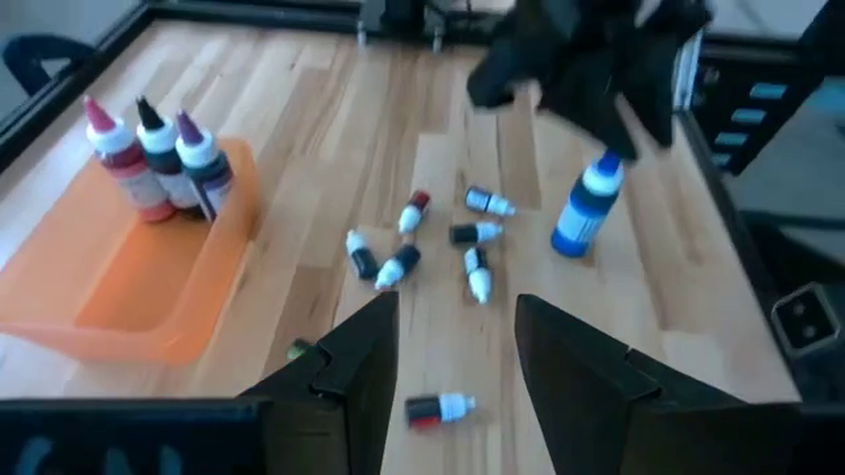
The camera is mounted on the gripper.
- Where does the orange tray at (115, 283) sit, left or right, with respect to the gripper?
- Left.
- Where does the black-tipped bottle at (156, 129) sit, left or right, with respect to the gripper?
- Left.
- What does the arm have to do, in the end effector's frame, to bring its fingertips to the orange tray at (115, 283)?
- 10.6 in to the left, 3.9 in down and 8.8 in forward.
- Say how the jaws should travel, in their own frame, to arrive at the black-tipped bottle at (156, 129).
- 8.6 in to the left, 1.0 in up and 9.4 in forward.
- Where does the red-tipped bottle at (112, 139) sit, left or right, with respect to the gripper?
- Left.
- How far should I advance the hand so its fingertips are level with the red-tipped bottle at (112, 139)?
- ~9.2 in.
